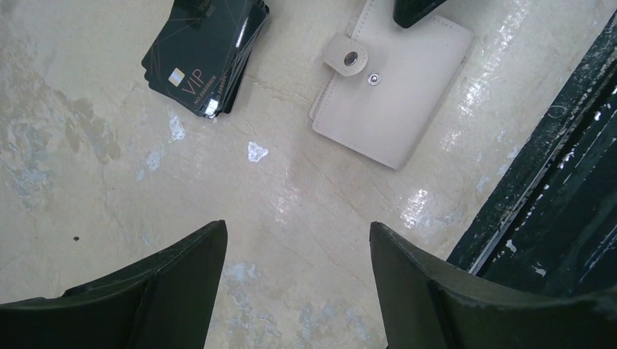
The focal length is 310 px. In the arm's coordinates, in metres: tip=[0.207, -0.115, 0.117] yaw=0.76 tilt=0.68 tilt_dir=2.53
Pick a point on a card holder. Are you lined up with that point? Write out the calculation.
Card holder: pixel (395, 65)
Spot straight below the gripper: (322, 184)
Error right in the picture ≈ 0.053 m
Error up in the picture ≈ 0.092 m
Picture right, in the arm's axes = (cos(yaw), sin(yaw)) = (cos(0.76), sin(0.76)) = (0.725, 0.689)
Picture up, in the arm's axes = (-sin(yaw), cos(yaw)) = (-0.689, 0.725)
Move = error right × picture right + error up × picture up = 0.053 × (0.725, 0.689) + 0.092 × (-0.689, 0.725) = (-0.025, 0.103) m
Target = tip + move = (0.207, -0.115) + (-0.025, 0.103) = (0.182, -0.012) m
Length of the move = √((-0.025)² + 0.103²) = 0.106 m
Lined up (within 0.02 m)? 0.106 ≥ 0.02, so no
